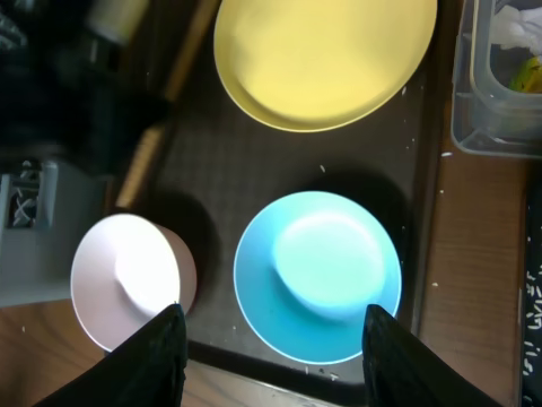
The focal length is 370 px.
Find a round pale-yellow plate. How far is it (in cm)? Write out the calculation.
Pixel: (320, 57)
Edges: (217, 66), (417, 66)
Size in the image = 417 − 217 = 200 px
True size ≈ 16.9 cm
Distance from the camera = focal length × true size ÷ size in the image = 370 × 16.9 ÷ 200 = 31.3 cm
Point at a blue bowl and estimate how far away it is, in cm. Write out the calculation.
Pixel: (316, 269)
Edges: (262, 338), (369, 214)
Size in the image = √((369 − 262)² + (338 − 214)²) = 164 px
True size ≈ 12.4 cm
Distance from the camera = focal length × true size ÷ size in the image = 370 × 12.4 ÷ 164 = 28.0 cm
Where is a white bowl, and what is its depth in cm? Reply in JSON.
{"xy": [133, 266], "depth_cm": 36.0}
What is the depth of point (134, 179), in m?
0.38
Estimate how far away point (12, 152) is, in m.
0.21
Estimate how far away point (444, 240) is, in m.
0.27
